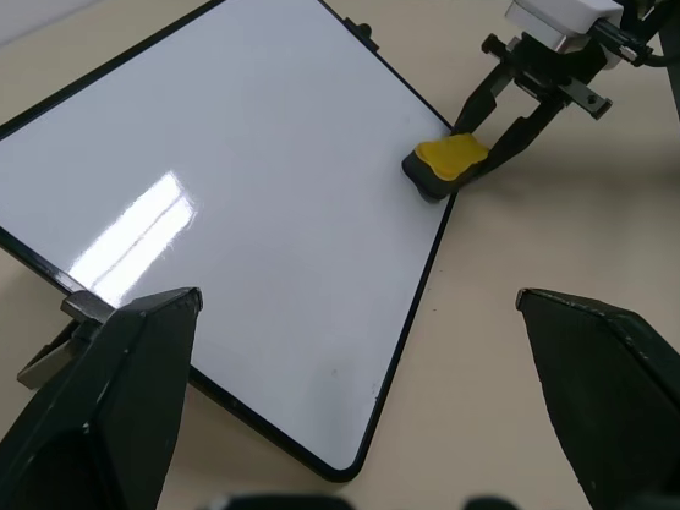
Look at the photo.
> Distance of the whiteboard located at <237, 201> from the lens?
Approx. 22.8 centimeters.
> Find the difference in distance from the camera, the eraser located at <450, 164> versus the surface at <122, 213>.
Approx. 12.2 centimeters.
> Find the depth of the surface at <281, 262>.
Approx. 22.9 centimeters.
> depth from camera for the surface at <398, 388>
Approx. 23.7 centimeters.
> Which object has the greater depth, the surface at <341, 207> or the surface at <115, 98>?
The surface at <341, 207>.
